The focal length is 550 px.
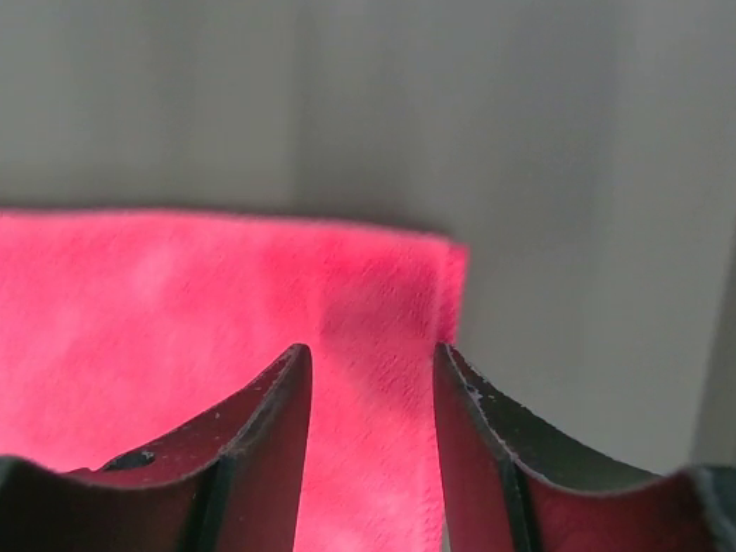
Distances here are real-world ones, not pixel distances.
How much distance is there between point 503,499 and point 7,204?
16.1 cm

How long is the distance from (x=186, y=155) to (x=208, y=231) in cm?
2.2

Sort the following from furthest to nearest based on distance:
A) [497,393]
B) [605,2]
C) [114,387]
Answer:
[114,387]
[605,2]
[497,393]

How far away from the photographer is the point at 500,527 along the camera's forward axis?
66 millimetres

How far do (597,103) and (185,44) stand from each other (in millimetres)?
116

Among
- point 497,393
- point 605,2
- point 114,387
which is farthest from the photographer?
point 114,387

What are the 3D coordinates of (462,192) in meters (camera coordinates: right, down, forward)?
(0.027, -0.024, 0.158)

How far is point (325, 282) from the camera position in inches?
6.33

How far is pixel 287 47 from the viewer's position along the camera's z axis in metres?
0.152

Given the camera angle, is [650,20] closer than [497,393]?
No

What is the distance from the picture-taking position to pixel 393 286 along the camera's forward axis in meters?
0.160

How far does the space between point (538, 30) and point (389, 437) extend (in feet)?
0.415

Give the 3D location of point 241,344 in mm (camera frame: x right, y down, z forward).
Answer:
(-38, 21, 167)

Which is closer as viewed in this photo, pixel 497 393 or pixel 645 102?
pixel 497 393

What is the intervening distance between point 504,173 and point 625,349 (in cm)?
6.6

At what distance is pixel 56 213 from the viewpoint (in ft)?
0.529

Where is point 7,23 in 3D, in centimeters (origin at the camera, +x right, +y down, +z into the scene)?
(-9.8, -6.9, 15.2)

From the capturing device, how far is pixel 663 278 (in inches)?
6.37

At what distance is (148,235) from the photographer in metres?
0.161

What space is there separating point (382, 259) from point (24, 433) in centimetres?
12.4

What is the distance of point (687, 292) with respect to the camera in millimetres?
162

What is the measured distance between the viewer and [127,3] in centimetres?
15.1
